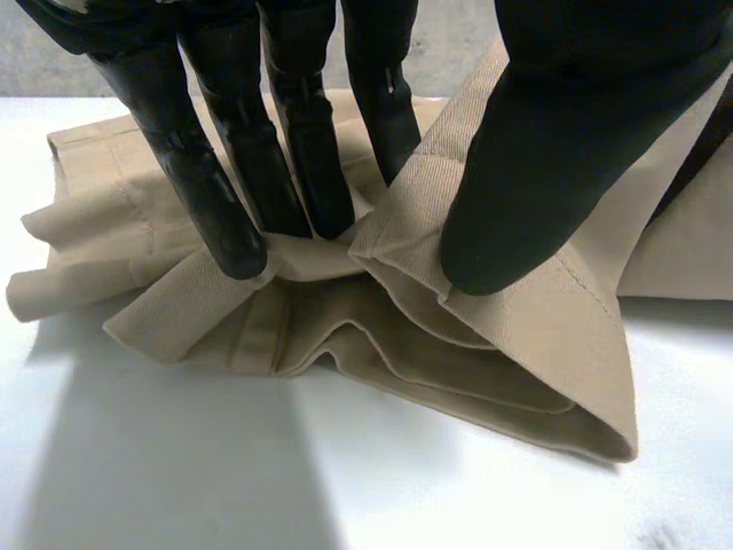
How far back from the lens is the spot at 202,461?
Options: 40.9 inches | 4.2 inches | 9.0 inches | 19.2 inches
9.0 inches
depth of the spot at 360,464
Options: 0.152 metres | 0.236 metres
0.236 metres
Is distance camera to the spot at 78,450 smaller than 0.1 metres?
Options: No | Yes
No
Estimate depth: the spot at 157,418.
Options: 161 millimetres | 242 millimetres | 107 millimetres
242 millimetres
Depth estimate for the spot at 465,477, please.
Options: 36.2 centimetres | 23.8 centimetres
23.8 centimetres
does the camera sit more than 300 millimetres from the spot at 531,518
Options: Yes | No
No
